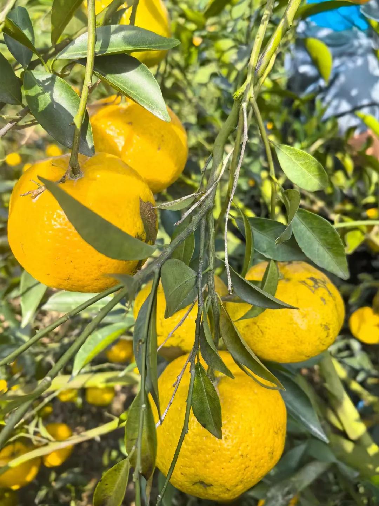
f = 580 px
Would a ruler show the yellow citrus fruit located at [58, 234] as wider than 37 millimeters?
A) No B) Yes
B
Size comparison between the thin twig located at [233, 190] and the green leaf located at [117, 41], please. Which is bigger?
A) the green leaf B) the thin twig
B
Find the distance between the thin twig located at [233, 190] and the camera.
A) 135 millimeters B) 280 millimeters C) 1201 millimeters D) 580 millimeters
B
